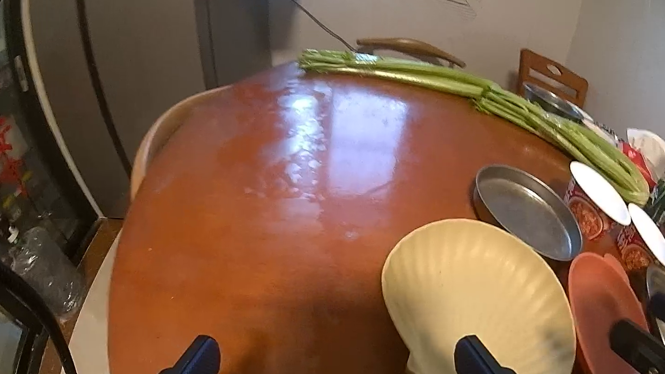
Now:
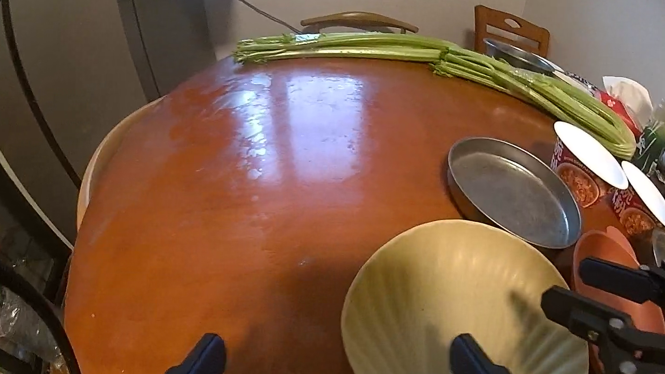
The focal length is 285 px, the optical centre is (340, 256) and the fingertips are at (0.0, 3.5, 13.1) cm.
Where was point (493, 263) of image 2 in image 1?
[503, 259]
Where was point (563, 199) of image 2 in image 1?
[569, 226]
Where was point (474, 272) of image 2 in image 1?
[486, 263]
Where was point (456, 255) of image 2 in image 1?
[473, 247]
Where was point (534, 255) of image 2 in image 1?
[538, 261]
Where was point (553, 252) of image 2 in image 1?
[554, 262]
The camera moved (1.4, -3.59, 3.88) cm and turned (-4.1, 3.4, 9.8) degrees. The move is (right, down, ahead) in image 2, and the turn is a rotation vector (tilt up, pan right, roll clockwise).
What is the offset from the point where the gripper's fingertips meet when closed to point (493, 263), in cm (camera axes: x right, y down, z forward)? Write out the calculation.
Same point in image 1: (503, 259)
Lens distortion: noticeable, but triangulation still works here
With the camera's turn undone = (503, 259) rotated by (4.1, -3.4, -9.8) degrees = (479, 213)
Shift in y = 213 - 263 = -50 px
Pixels from centre = 213 - 256 = -43 px
Depth = (focal length * move down - pixels from centre * move ahead) / shift = (285 * (-3.59) - (-43) * 3.88) / (-50) = (-1023.15 - (-166.84)) / (-50) = -856.31 / (-50) = 17.1 cm
Right of the camera ~ 10.3 cm
Down from the camera ~ 0.5 cm
Offset = (right, down, depth) - fingertips = (10.3, 0.5, 17.1) - (0.0, 3.5, 13.1) = (10.3, -3.0, 4.0) cm
Would closing now pinch that exact spot? no
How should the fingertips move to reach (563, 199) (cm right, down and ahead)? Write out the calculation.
Same point in image 1: (569, 226)
Lens distortion: too large to triangulate
Depth by eye ~ 20.9 cm
Right of the camera ~ 21.8 cm
Down from the camera ~ -5.5 cm
Offset = (right, down, depth) - fingertips = (21.8, -5.5, 20.9) - (0.0, 3.5, 13.1) = (21.8, -9.0, 7.8) cm
Would closing now pinch that exact spot? no
